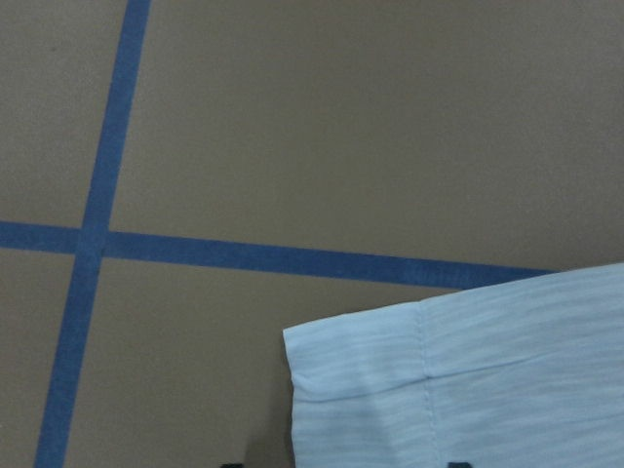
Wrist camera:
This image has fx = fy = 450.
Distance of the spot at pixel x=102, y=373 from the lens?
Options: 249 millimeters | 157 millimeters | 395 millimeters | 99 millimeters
157 millimeters
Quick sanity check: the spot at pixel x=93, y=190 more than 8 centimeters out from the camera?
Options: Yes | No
Yes
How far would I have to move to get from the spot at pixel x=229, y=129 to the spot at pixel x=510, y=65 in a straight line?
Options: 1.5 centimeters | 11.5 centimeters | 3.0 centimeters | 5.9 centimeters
11.5 centimeters
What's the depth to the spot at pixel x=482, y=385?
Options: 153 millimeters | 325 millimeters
153 millimeters
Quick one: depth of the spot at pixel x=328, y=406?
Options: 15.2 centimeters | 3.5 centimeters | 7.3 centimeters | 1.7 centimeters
15.2 centimeters
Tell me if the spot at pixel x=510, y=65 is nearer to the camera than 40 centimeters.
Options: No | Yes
Yes
